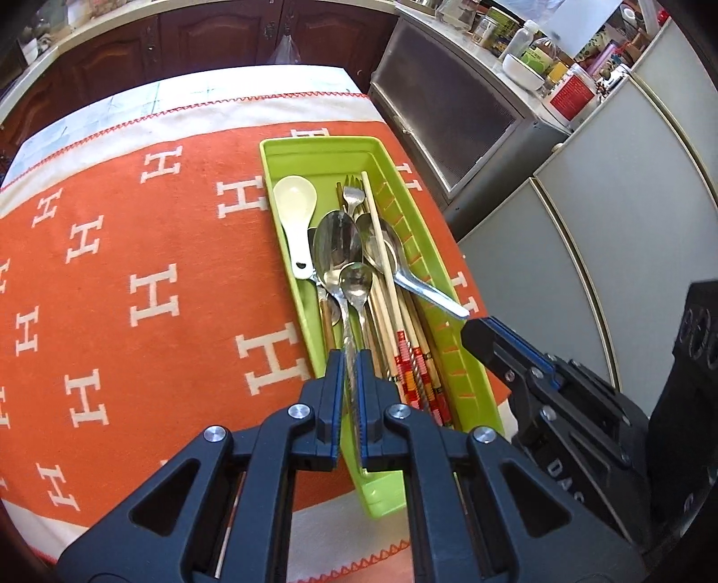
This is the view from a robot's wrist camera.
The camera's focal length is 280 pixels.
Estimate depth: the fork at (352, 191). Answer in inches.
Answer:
Looks like 9.7 inches.
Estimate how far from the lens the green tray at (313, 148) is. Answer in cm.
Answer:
Around 23.6 centimeters.
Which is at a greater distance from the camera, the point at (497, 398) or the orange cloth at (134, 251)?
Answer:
The more distant is the point at (497, 398).
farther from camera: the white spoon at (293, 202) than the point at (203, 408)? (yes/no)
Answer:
Yes.
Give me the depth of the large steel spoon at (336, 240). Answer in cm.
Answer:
Its depth is about 20.4 centimeters.
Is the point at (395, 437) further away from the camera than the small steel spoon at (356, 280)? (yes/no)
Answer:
No.
